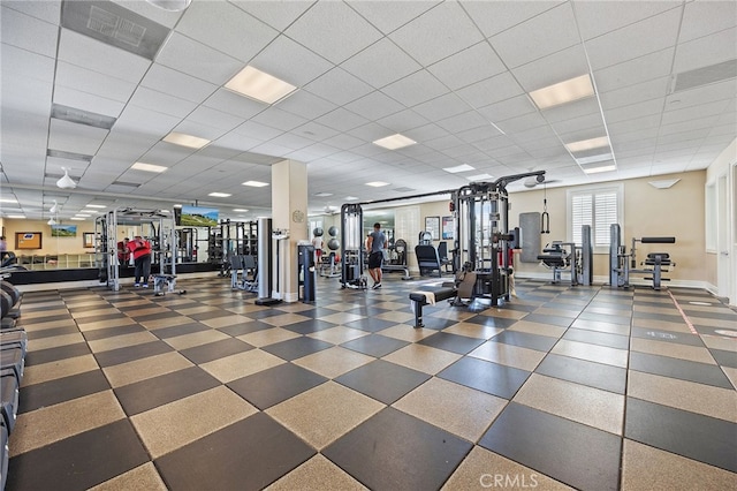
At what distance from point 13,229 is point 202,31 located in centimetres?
2468

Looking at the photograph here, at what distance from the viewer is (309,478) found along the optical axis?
1526 mm

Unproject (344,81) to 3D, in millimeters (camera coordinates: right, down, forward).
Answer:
(-278, -1935, 3744)

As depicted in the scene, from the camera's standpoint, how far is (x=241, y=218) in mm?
18438

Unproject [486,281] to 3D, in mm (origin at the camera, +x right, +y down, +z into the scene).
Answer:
(2168, 666, 5832)

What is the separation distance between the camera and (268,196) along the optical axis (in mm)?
11758

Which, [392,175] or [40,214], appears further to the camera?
[40,214]

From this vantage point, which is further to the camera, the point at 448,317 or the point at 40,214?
the point at 40,214

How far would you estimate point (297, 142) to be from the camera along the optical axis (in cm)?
581

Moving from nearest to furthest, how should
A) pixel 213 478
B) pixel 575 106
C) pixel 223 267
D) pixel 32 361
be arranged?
pixel 213 478 < pixel 32 361 < pixel 575 106 < pixel 223 267

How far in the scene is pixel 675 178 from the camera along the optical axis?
8352mm

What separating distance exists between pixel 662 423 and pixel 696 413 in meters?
0.34

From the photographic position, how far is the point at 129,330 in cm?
429

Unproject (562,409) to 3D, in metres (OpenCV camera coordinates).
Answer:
(1.31, 1.11, 2.14)

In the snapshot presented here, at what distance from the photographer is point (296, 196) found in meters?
6.90

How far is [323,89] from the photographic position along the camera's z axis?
3.93 metres

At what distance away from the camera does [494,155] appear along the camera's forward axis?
6.77m

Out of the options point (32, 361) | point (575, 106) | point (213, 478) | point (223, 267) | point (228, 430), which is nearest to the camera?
point (213, 478)

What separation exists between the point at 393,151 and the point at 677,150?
573 centimetres

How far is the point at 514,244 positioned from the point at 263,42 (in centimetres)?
784

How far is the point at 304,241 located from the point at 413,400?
16.0 ft

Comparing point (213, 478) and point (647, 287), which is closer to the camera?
point (213, 478)

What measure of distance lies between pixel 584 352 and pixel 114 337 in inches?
214
